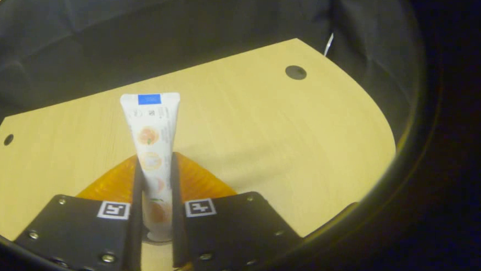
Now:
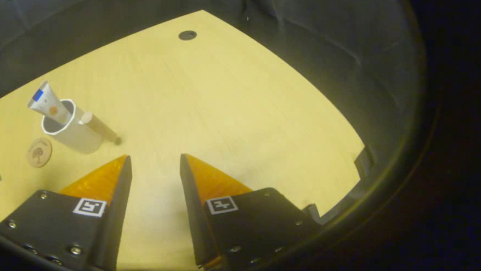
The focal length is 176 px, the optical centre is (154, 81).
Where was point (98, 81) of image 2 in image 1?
[191, 127]
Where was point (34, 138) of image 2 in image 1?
hidden
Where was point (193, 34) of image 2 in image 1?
[302, 72]
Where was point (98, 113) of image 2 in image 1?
hidden
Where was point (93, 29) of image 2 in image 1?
[171, 44]
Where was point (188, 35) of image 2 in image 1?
[297, 72]
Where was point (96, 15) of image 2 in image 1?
[178, 25]
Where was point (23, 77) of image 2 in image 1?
[63, 91]
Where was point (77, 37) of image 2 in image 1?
[147, 51]
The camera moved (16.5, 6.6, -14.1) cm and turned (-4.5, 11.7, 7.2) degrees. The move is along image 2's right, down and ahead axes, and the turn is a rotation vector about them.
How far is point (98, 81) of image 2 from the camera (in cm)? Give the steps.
Same point in image 1: (191, 127)
Lens distortion: too large to triangulate
Depth by eye: about 46.4 cm
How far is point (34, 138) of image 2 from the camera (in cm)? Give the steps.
Same point in image 1: hidden, so can't triangulate
Depth by eye: about 35.9 cm
